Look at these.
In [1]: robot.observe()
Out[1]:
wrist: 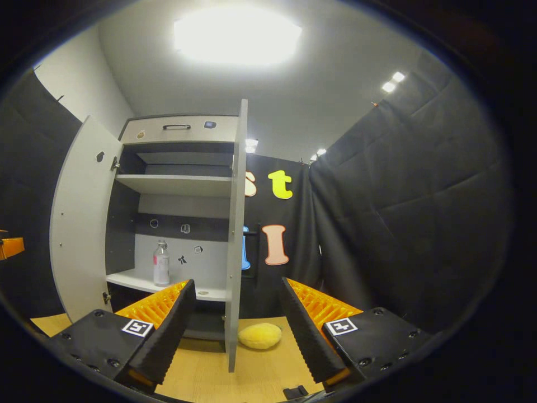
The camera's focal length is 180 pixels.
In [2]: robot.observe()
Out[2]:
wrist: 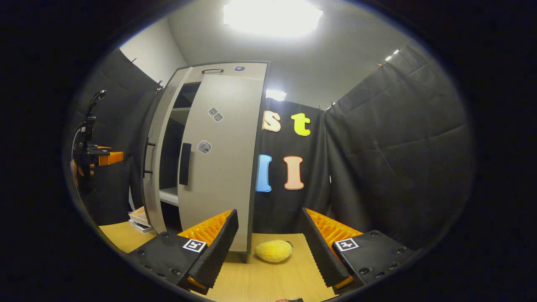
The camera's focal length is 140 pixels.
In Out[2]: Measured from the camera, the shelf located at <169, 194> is 20 inches away.
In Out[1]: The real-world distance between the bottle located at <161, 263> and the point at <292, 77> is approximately 87 inches.
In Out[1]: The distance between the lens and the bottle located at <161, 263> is 22 inches.
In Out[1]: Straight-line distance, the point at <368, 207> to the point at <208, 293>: 34 inches.
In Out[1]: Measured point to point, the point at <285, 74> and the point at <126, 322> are 87 inches apart.
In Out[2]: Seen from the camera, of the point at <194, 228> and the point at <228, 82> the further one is the point at <228, 82>.
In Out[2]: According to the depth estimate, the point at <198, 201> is 15 inches from the camera.
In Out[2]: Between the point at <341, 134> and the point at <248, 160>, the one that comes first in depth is the point at <248, 160>.
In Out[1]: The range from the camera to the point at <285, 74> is 59 inches.
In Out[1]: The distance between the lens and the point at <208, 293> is 22 inches.
